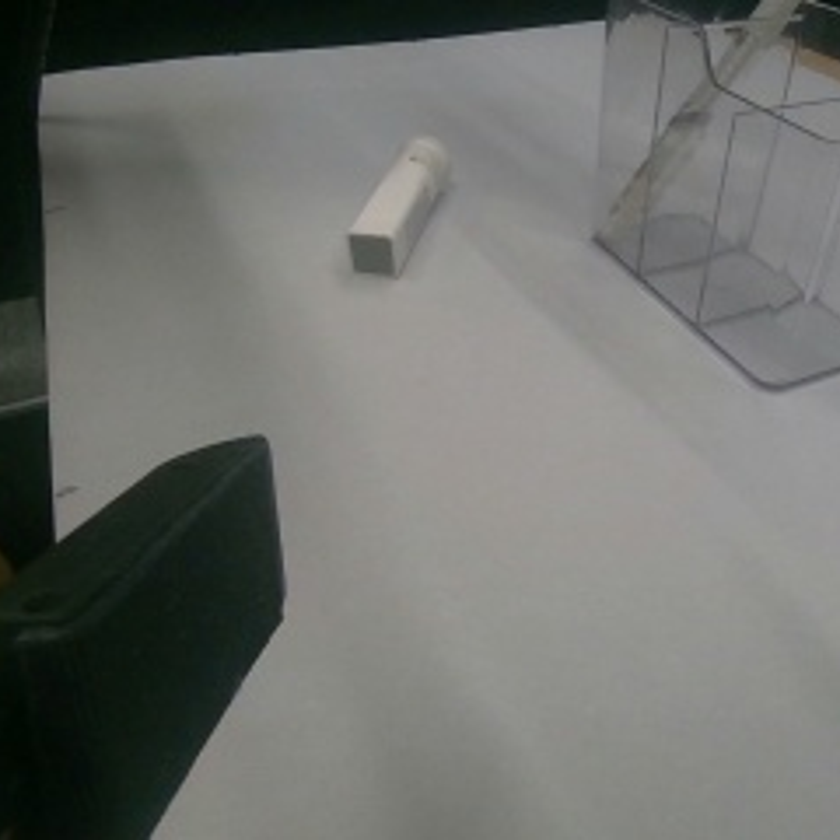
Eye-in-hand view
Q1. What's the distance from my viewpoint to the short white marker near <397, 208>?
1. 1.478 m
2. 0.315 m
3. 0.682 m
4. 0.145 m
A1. 2

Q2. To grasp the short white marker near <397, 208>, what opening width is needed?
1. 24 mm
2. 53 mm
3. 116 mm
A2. 1

